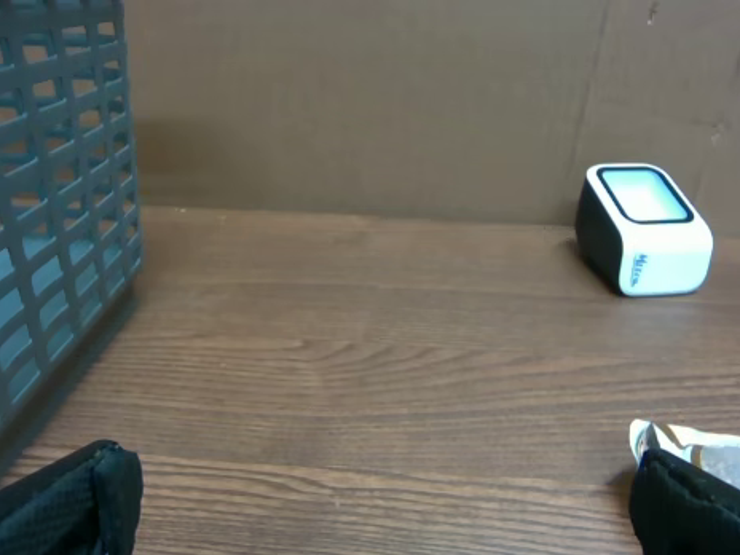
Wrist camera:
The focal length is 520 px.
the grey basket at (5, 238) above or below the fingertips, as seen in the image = above
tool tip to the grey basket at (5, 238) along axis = 0.162 metres
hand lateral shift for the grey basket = left: 0.181 metres
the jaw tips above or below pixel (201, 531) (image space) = above
